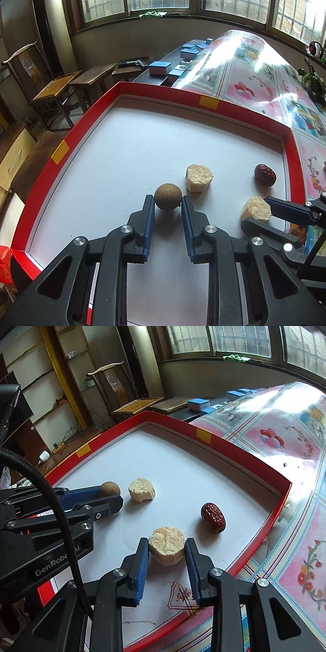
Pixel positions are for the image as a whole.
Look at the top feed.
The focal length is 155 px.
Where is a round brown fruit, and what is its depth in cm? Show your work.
Pixel: (168, 196)
Edges: (168, 183), (168, 211)
Size in pixels = 211 − 183 = 28 px
Physical size ≈ 2.2 cm
Distance from the camera = focal length × physical size ÷ size in pixels = 155 × 2.2 ÷ 28 = 12.2 cm
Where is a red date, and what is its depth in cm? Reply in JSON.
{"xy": [265, 175], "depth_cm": 13.7}
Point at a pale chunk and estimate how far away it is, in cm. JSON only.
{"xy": [198, 177], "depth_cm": 13.0}
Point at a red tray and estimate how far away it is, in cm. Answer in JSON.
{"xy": [43, 173], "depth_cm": 12.0}
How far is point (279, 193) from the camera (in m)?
0.142
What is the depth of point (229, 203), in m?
0.136
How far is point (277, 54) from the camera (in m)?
0.354
